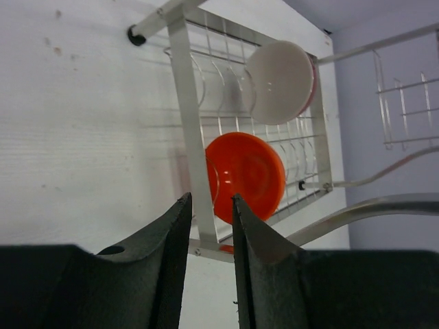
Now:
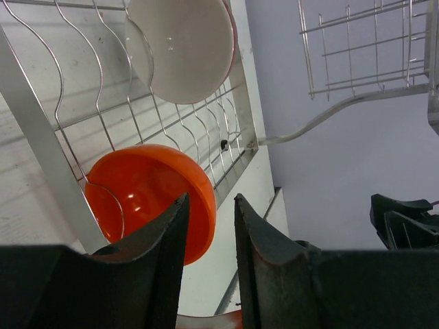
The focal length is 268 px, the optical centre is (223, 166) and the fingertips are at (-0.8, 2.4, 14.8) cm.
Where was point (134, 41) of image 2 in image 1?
[245, 82]
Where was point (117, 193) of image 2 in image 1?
[218, 168]
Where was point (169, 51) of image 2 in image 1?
[268, 92]
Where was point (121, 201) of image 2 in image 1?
[219, 174]
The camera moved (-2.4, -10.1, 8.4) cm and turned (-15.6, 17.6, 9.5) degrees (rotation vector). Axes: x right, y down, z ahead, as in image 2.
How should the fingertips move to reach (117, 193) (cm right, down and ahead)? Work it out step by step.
Same point in image 1: (218, 168)
Lens distortion: small
Corrected for the turn = (218, 168) rotated by (15.6, -17.6, -9.5) degrees = (124, 99)
Disparity in y = 99 - 193 = -94 px
Pixels from centre = 99 - 166 = -67 px
Depth = (focal length × move down - pixels from centre × move ahead) / disparity = (268 × (-10.1) - (-67) × 8.4) / (-94) = (-2706.8 - (-562.8)) / (-94) = -2144 / (-94) = 22.8 cm
Right of the camera = (x - centre x) × depth / focal length = (117 - 223) × 22.8 / 268 = -9.0 cm
Down from the camera = (y - centre y) × depth / focal length = (193 - 166) × 22.8 / 268 = 2.3 cm
Offset = (right, down, depth) - fingertips = (-9.0, 2.3, 22.8) - (-0.8, 2.4, 14.8) = (-8.2, -0.1, 8.0) cm
Between the fingers? no
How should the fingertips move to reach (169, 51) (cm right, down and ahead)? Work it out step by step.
Same point in image 1: (268, 92)
Lens distortion: small
Corrected for the turn = (268, 92) rotated by (15.6, -17.6, -9.5) degrees = (164, 4)
Disparity in y = 4 - 51 = -47 px
Pixels from centre = 4 - 166 = -162 px
Depth = (focal length × move down - pixels from centre × move ahead) / disparity = (268 × (-10.1) - (-162) × 8.4) / (-47) = (-2706.8 - (-1360.8)) / (-47) = -1346 / (-47) = 28.6 cm
Right of the camera = (x - centre x) × depth / focal length = (169 - 223) × 28.6 / 268 = -5.8 cm
Down from the camera = (y - centre y) × depth / focal length = (51 - 166) × 28.6 / 268 = -12.3 cm
Offset = (right, down, depth) - fingertips = (-5.8, -12.3, 28.6) - (-0.8, 2.4, 14.8) = (-5.0, -14.7, 13.8) cm
Between the fingers? no
